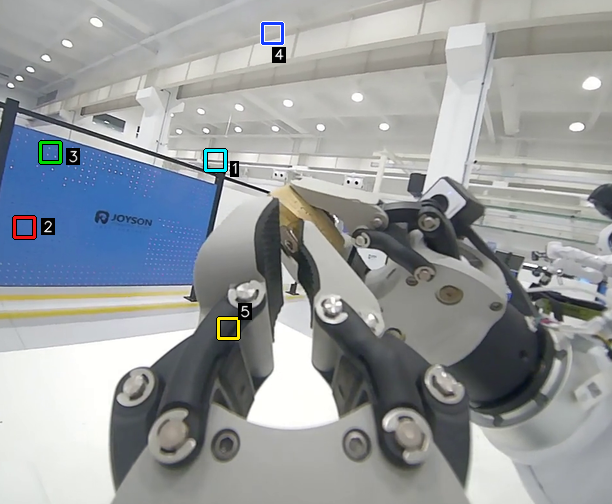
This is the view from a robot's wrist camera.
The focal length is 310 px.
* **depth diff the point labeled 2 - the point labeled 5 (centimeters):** 152
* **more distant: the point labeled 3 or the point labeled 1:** point labeled 1
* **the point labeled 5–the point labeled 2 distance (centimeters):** 216
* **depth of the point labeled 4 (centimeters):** 474
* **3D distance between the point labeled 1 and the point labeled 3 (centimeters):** 594
